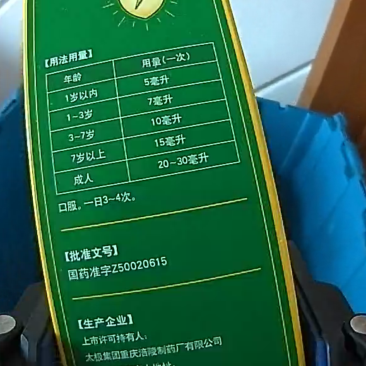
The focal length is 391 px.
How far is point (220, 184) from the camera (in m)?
0.091
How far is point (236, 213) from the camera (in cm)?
9.0
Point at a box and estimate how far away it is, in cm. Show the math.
Pixel: (166, 221)
Opposite edges: (37, 227), (277, 190)
Size in pixels = √((277 - 37)² + (227 - 190)²) = 243 px
Real size ≈ 5.9 cm
Depth = focal length × real size / size in pixels = 391 × 5.9 / 243 = 9.5 cm
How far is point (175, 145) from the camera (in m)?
0.094
